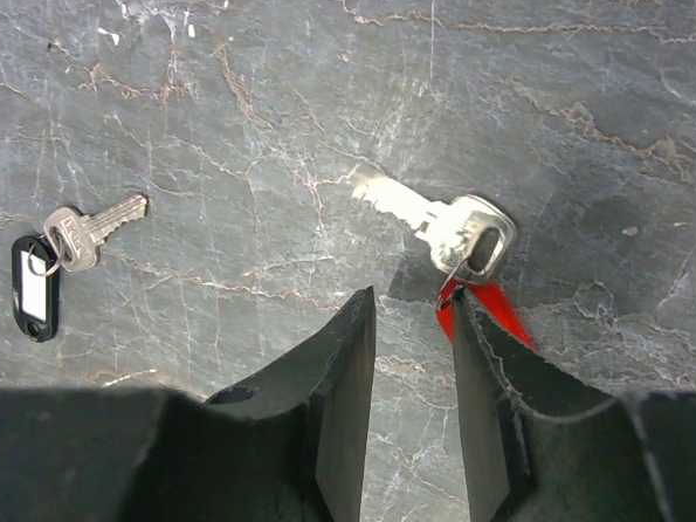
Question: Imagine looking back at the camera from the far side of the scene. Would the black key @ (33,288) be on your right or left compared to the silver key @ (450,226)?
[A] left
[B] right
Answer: B

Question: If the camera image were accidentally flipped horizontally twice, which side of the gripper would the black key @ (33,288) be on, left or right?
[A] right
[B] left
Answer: B

